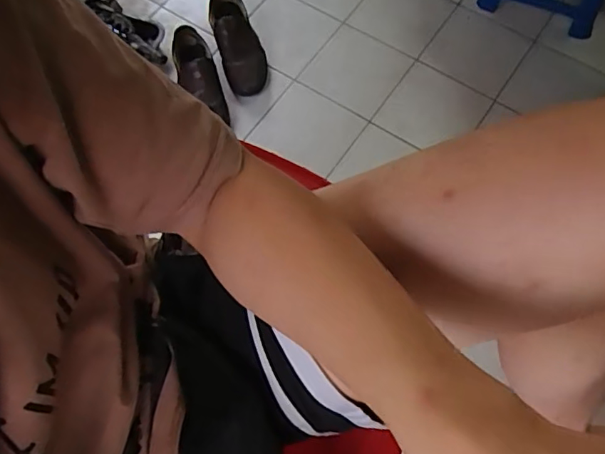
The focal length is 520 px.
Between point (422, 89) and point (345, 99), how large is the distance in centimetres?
17.3

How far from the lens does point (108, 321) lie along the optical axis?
350 millimetres

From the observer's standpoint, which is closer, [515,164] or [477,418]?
[477,418]

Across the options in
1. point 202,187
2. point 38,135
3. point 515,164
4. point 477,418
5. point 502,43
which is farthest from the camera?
point 502,43

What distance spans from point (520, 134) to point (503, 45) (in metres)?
1.043

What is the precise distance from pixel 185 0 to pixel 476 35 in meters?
0.697

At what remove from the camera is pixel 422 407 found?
19.6 centimetres

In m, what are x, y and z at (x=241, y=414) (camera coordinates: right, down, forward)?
(-0.044, 0.135, 0.374)

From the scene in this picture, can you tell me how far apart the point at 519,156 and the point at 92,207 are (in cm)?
23.0

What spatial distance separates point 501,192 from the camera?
0.273 metres

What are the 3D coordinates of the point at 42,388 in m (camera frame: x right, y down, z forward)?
(-0.140, 0.087, 0.283)

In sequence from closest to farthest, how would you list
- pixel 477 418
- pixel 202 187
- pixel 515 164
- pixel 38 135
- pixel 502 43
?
1. pixel 477 418
2. pixel 38 135
3. pixel 515 164
4. pixel 202 187
5. pixel 502 43

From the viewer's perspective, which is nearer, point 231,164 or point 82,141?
point 82,141

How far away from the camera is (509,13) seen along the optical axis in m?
1.243

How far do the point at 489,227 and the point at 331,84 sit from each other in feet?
3.134

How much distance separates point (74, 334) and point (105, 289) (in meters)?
0.036

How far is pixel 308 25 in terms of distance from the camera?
126.0 centimetres

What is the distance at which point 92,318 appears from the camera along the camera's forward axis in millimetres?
344

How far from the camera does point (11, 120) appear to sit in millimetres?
234

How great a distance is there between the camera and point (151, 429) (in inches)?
13.59

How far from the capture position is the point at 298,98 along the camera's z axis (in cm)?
119.4

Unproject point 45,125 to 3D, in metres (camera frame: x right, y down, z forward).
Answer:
(-0.117, -0.046, 0.241)

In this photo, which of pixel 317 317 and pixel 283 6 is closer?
pixel 317 317
